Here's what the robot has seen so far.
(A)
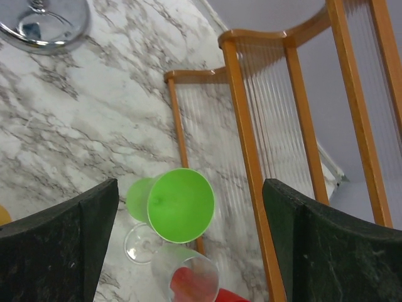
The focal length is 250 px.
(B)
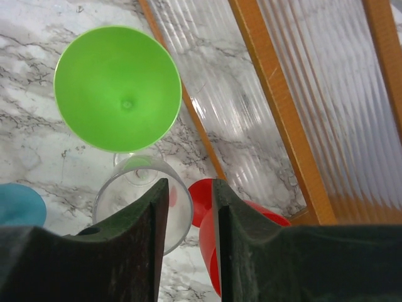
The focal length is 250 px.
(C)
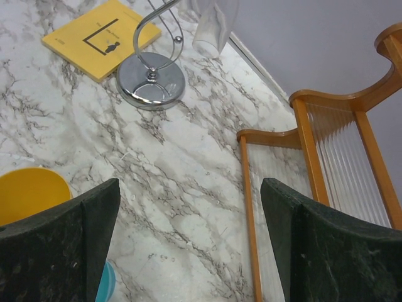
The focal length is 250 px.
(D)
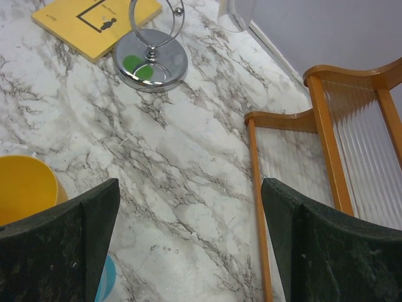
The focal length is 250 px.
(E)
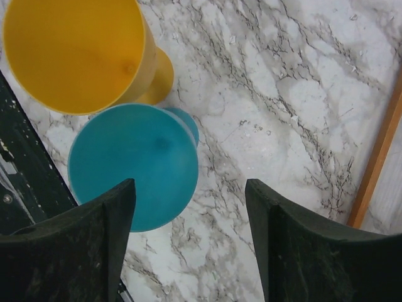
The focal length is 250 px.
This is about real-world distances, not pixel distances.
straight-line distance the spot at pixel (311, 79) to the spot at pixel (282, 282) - 0.28 meters
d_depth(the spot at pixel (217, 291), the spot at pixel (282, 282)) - 0.28 meters
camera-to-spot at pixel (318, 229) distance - 0.07 meters
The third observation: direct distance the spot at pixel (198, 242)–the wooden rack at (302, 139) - 0.24 meters
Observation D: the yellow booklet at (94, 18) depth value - 0.49 meters
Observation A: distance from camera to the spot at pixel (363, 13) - 0.30 meters
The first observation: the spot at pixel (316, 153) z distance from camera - 0.40 meters
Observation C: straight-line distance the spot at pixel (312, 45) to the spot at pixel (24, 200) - 0.60 meters
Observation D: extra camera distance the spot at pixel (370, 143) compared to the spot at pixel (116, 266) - 0.10 meters
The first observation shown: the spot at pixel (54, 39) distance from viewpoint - 0.38 meters
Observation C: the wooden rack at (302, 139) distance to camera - 0.37 meters
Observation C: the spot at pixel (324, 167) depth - 0.56 meters
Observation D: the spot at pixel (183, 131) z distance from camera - 0.46 meters
